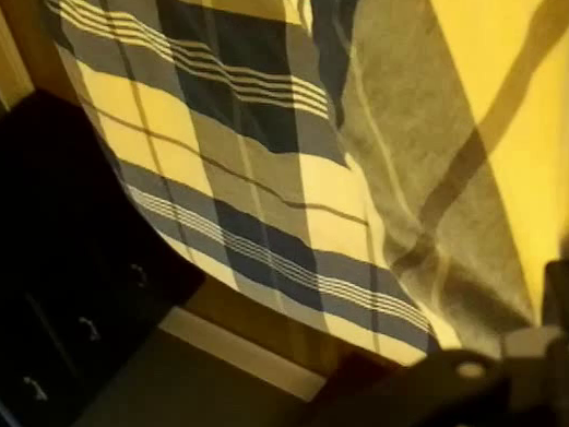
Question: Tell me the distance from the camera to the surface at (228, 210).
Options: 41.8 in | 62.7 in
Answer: 41.8 in

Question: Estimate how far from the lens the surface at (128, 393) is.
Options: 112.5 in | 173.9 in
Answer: 112.5 in

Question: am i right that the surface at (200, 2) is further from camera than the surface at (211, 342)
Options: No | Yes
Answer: No

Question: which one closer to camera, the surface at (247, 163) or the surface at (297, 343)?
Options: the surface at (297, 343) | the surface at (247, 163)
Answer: the surface at (247, 163)

